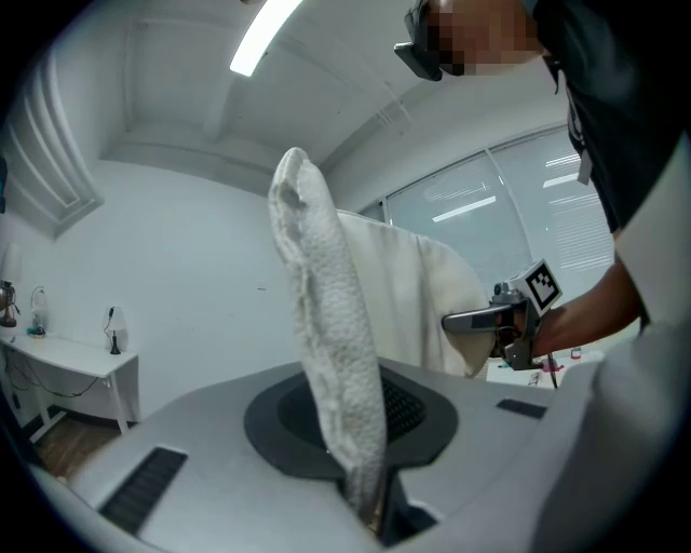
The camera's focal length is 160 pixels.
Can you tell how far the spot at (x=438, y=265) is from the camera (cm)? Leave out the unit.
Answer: 21.4
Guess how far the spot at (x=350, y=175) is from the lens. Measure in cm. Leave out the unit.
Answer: 224.3
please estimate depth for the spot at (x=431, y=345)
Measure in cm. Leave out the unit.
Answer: 16.9
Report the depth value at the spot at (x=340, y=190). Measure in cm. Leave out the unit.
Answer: 237.2
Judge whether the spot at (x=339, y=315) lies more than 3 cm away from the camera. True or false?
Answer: True.
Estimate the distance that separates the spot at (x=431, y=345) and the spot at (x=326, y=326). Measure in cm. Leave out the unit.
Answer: 15.1
